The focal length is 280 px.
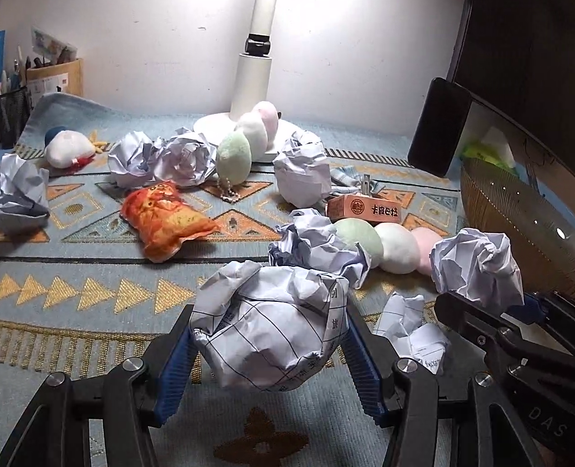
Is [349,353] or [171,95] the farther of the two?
[171,95]

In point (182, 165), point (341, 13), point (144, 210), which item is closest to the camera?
point (144, 210)

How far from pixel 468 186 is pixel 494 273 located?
0.17 meters

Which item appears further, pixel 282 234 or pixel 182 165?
pixel 182 165

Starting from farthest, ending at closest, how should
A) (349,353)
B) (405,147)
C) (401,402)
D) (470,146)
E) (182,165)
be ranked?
(470,146) → (405,147) → (182,165) → (349,353) → (401,402)

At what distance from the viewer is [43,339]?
10.4 centimetres

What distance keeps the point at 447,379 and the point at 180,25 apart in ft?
1.52

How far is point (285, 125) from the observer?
37.8cm

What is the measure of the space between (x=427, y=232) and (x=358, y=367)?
0.17 meters

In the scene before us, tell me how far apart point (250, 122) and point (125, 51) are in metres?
0.27

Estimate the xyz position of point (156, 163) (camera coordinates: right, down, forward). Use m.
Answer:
(-0.113, -0.062, 0.219)

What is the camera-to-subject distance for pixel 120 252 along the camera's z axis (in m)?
0.17

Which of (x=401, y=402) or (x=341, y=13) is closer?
(x=401, y=402)

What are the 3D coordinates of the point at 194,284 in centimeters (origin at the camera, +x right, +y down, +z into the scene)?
(-5.7, 3.2, 16.5)

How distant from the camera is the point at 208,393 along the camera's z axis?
0.12 meters

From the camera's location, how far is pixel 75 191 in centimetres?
20.8

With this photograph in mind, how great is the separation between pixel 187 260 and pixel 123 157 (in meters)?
0.12

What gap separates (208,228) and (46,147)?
0.751ft

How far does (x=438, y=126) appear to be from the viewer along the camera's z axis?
1.231 ft

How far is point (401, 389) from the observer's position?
2.69 inches

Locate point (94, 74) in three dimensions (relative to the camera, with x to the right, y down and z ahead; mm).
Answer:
(-289, -247, 298)

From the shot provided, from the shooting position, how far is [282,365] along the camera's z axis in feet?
0.28

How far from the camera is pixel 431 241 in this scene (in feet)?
0.69
